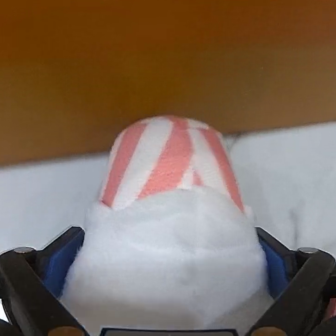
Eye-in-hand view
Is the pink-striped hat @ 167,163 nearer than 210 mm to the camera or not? Yes
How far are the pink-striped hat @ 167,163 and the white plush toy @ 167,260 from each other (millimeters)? About 32 mm
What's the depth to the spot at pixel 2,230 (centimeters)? About 15.6 cm
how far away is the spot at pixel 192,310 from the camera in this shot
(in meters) About 0.086 m
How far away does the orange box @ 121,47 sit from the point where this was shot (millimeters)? About 112 mm
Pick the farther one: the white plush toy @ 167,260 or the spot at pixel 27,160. The spot at pixel 27,160
